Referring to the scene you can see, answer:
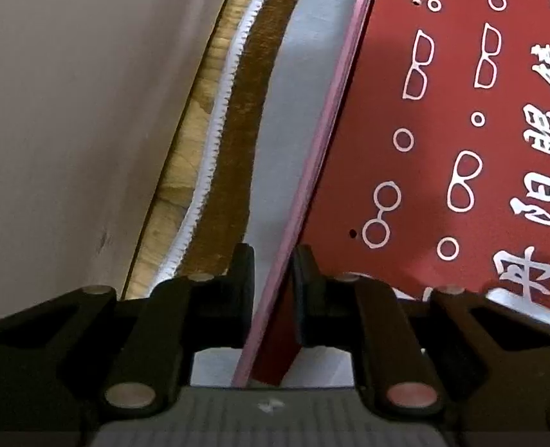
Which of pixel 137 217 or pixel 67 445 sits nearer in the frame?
pixel 67 445

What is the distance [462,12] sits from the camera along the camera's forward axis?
0.185 metres

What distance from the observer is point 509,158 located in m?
0.179

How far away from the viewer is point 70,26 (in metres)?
0.119

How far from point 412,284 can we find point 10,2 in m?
0.159

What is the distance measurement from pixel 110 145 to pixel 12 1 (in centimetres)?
8.1

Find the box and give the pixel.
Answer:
(329, 107)

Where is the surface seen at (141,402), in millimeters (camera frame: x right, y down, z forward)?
(-18, 25, 63)

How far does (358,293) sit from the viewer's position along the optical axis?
96 millimetres

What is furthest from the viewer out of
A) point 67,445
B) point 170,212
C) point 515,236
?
point 170,212

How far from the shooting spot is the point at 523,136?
18.0 centimetres

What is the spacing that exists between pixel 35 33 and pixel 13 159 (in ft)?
0.111

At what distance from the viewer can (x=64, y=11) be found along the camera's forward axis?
0.372 ft

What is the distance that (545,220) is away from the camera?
17.7 cm

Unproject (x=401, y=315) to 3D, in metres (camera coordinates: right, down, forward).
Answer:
(0.023, 0.017, 0.087)

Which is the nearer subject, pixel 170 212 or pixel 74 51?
pixel 74 51

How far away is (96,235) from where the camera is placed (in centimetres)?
17.9

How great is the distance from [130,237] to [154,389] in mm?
157
